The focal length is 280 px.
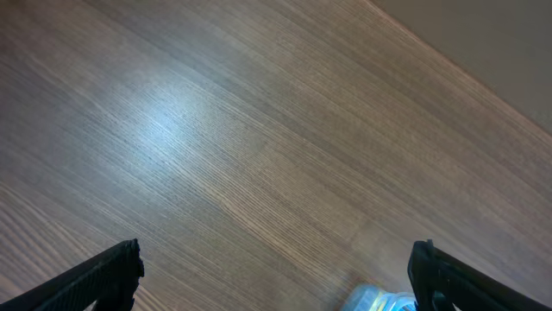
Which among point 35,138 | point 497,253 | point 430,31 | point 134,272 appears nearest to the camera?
point 134,272

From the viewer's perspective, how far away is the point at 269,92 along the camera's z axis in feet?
1.276

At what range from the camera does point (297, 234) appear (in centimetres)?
35.2

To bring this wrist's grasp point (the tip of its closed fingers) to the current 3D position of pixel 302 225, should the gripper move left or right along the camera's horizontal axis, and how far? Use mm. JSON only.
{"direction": "right", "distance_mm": 32}

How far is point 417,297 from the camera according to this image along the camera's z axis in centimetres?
9.2

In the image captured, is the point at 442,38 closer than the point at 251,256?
No

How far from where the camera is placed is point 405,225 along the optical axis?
37.4 cm

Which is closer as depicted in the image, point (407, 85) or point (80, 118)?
point (80, 118)

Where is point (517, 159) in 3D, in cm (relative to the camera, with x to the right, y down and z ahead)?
(36.5, 0.4, 42.0)

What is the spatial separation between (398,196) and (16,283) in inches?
18.17

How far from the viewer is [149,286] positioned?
317 millimetres

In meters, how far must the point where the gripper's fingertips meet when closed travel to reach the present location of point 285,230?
0.263

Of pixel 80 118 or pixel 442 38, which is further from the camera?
pixel 442 38

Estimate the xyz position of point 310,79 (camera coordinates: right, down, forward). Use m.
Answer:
(0.048, -0.110, 0.402)

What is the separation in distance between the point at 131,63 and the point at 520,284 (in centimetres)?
60.4

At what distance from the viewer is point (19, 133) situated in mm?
332

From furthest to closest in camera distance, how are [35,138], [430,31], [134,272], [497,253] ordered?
[430,31], [497,253], [35,138], [134,272]

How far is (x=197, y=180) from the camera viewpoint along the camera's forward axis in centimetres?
34.9

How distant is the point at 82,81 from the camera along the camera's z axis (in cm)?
35.6

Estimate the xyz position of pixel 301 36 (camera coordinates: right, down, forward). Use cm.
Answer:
(3.6, -17.8, 41.5)

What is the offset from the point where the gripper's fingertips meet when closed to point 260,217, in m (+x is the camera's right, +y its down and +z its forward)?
(-0.020, 0.042, 0.255)

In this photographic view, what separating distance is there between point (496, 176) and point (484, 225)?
77 mm

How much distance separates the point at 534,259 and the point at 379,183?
0.803ft

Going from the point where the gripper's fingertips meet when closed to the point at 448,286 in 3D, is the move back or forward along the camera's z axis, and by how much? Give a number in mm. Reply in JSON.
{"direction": "back", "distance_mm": 21}

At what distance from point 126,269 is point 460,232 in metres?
0.426

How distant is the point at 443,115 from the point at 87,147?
492 mm

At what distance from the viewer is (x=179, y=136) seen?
1.176 feet
